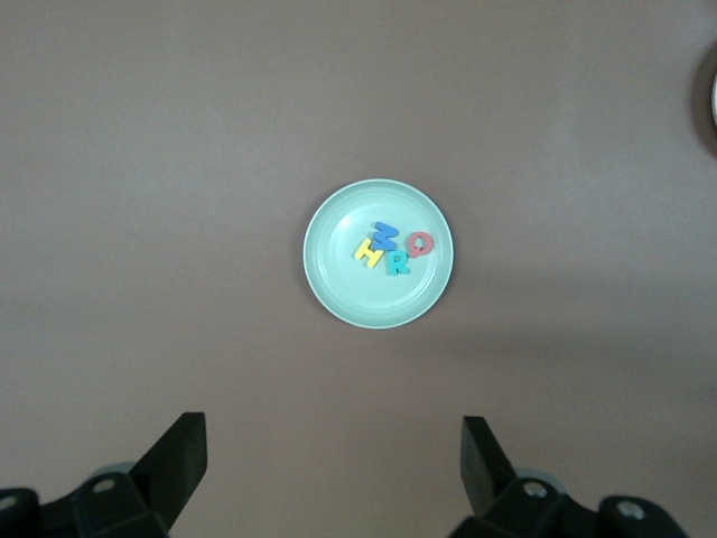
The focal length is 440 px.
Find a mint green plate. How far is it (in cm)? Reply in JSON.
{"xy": [372, 297], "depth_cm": 60.7}
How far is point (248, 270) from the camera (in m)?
0.61
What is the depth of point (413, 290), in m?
0.60
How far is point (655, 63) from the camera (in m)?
0.57
